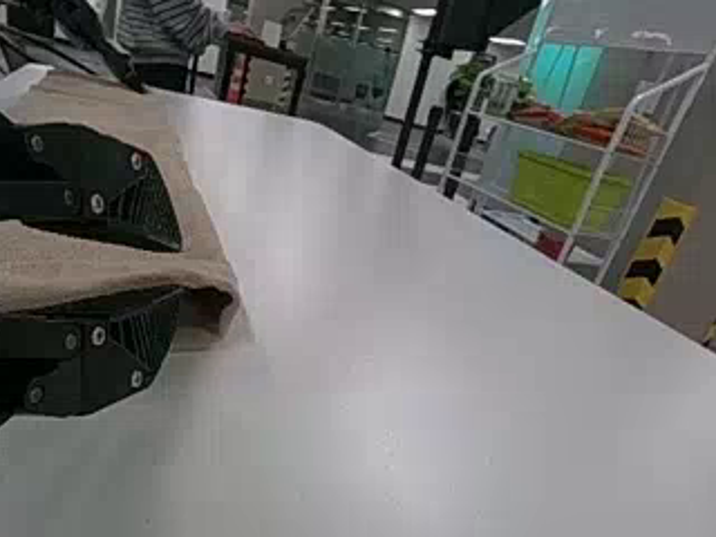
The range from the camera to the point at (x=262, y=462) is 0.172 meters.
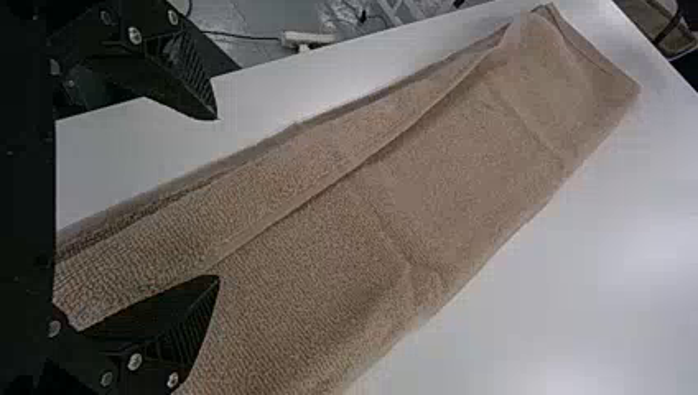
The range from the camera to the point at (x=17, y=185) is 0.090 meters.
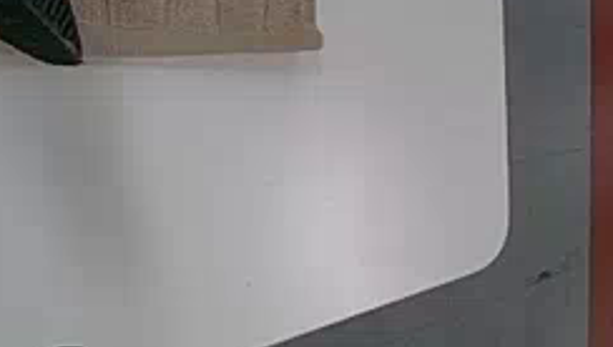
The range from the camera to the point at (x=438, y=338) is 1.590 meters.
